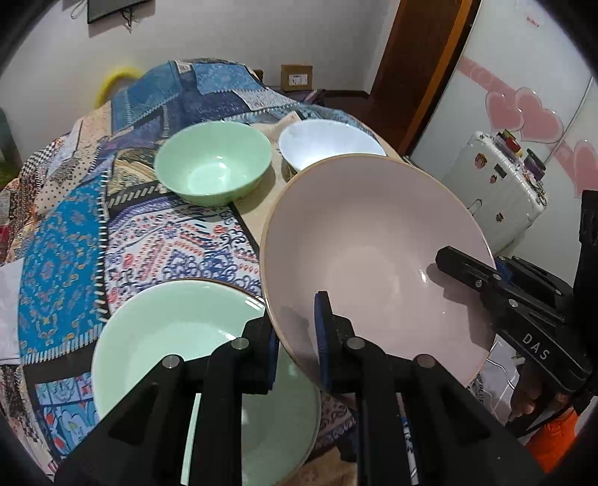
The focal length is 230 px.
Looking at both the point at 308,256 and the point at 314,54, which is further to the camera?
the point at 314,54

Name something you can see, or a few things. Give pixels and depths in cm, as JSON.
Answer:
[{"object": "pink plate", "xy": [374, 262], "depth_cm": 15.9}]

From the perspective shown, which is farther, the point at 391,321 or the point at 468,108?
the point at 468,108

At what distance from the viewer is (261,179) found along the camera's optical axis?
28.7cm

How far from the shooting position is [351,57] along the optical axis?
152.7cm

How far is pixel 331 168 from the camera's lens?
135 mm

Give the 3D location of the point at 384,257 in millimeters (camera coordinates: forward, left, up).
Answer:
(162, -62, -11)

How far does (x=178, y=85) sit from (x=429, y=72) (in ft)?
5.884

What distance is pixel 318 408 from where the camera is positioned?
139mm

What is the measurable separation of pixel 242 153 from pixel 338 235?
204mm

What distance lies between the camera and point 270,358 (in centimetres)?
7.5

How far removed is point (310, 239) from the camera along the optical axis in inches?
5.50

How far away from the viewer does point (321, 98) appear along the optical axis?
1.370 metres

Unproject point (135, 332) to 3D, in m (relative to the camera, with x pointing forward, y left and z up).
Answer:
(0.149, 0.143, -0.079)

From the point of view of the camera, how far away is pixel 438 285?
5.88 inches

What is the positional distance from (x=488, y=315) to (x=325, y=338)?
0.416ft

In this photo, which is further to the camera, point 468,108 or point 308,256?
point 468,108

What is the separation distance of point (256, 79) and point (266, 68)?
3.434 feet
